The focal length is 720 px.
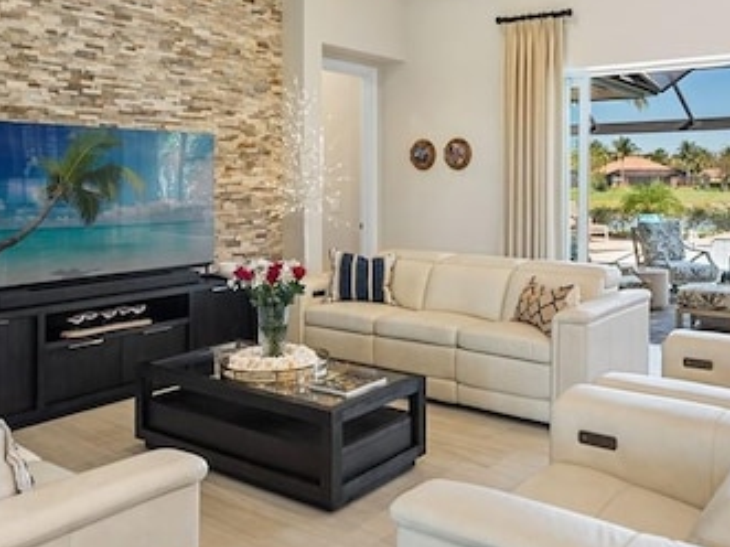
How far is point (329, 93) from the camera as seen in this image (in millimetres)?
8101

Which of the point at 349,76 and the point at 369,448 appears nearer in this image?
the point at 369,448

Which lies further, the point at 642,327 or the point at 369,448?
the point at 642,327

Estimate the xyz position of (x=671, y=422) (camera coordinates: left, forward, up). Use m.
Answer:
(-0.96, 2.22, -0.46)

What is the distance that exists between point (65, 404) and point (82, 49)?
2.25 metres

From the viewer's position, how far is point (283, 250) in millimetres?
6261

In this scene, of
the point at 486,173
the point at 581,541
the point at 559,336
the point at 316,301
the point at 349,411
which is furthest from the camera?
the point at 486,173

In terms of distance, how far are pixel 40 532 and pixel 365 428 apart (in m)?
1.90

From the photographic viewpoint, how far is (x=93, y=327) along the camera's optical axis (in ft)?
15.5

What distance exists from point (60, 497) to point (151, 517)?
235 mm

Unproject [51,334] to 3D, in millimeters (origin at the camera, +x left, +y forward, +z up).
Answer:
(1808, 4552, -331)

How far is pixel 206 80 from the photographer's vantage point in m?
5.62

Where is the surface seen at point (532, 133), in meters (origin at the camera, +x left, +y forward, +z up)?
(-1.42, 5.87, 1.18)

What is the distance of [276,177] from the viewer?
6.19 m

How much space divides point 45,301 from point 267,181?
2176mm

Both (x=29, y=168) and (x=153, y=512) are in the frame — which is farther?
(x=29, y=168)

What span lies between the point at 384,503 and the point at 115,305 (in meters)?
2.43

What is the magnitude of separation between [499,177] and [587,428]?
13.6 feet

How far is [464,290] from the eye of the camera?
4927 mm

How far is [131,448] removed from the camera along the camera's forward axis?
4031 mm

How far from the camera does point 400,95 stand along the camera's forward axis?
22.7ft

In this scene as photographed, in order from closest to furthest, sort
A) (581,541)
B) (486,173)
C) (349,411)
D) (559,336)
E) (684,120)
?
(581,541), (349,411), (559,336), (486,173), (684,120)

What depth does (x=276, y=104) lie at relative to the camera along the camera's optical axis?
241 inches
